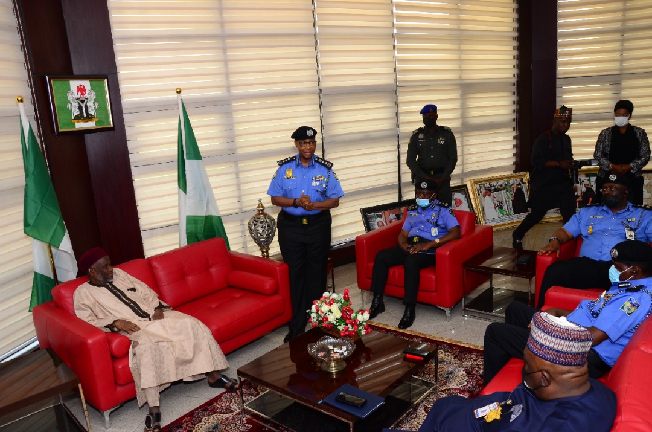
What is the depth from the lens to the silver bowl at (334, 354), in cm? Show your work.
Opposite edges: (307, 347), (355, 347)
Actual size across the line of sight: about 33.5 cm
Size in pixels = 355 - 307 = 48 px
Focal length: about 540 px
Depth = focal length * actual size / size in pixels = 540 * 33.5 / 48 = 376.9 cm
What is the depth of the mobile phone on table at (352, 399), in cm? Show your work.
Opposite edges: (336, 395), (364, 404)
Actual size across the line of sight: about 18.0 cm
Size in pixels = sqrt((364 - 336)^2 + (404 - 395)^2) = 29 px
Depth = focal length * actual size / size in pixels = 540 * 18.0 / 29 = 335.2 cm
